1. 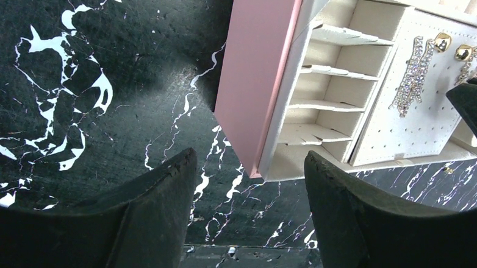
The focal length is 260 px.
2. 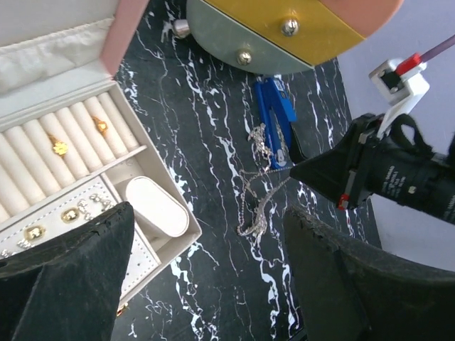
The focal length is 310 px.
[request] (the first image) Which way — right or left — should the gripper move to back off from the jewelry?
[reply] left
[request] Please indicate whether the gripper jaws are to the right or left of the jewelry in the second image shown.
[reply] right
